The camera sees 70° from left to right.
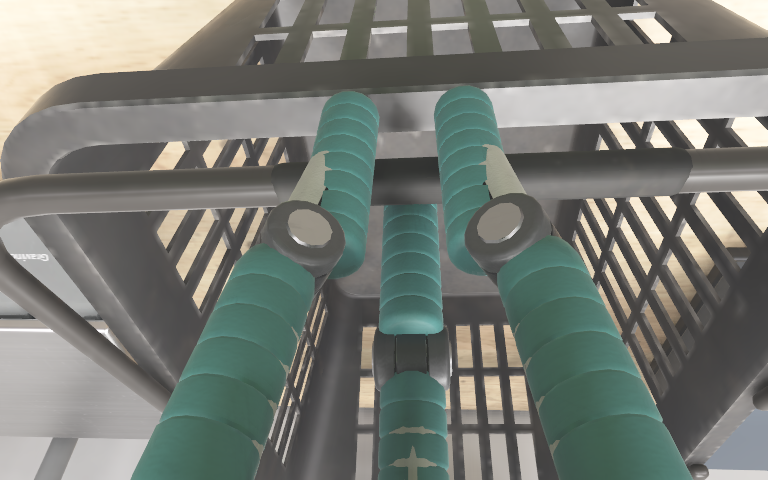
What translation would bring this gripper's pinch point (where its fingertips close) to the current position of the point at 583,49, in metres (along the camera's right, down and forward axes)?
(0.050, -0.036, 0.023)

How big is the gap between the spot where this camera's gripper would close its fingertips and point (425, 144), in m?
0.314

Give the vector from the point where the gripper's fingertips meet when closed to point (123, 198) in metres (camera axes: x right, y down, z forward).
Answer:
(-0.069, 0.007, 0.003)

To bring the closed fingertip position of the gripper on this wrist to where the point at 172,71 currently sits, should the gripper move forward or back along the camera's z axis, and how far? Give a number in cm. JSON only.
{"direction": "forward", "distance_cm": 3.2}

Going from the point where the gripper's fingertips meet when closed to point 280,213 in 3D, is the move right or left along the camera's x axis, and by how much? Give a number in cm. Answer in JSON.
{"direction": "left", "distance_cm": 2.3}

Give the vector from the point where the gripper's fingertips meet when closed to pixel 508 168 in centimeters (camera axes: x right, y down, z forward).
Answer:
(1.8, 0.4, -2.5)

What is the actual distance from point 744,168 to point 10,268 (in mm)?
201

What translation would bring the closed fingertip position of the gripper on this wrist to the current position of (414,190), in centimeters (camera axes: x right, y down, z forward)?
(0.1, 0.6, -0.2)

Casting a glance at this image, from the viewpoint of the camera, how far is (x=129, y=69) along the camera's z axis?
400 millimetres

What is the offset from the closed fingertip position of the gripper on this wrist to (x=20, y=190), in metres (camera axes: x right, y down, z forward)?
(-0.095, 0.005, 0.005)

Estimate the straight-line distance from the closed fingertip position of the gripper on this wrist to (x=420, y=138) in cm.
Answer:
31.1

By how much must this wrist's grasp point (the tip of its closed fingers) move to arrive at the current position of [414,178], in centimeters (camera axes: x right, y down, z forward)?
(0.1, 0.3, -0.4)

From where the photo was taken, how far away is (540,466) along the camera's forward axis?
47.2 centimetres

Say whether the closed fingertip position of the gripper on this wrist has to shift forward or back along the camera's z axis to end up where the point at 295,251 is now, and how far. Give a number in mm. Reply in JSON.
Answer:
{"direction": "back", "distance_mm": 43}

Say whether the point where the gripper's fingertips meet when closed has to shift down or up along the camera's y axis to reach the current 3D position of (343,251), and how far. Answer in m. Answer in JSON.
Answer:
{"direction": "down", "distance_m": 0.019}

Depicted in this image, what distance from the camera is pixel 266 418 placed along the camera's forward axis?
0.233ft

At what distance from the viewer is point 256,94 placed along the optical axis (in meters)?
0.149

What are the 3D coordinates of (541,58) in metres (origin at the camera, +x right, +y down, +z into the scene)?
(0.044, -0.050, 0.150)
